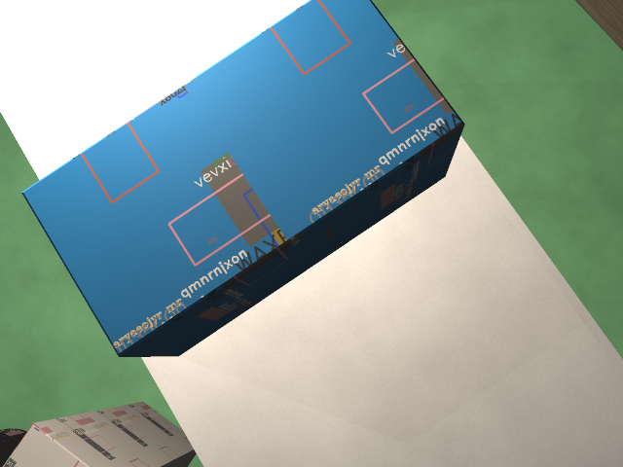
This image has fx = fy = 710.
How far is the box at (246, 176) from me, looking through this camera? -> About 230 mm.
The surface at (40, 448) or the surface at (67, 139): which one is nearer the camera? -> The surface at (67, 139).
If you measured straight from the surface at (13, 437) to the surface at (369, 307) with a ruler, what would you get? -> About 426 mm.
farther from camera: the surface at (609, 447) than the surface at (99, 397)? -> No.
Give me the depth of the surface at (369, 307). -> About 289 mm.
I need the actual distance from the surface at (67, 139) to the box at (246, 176), not the on-screen one. -> About 122 mm.
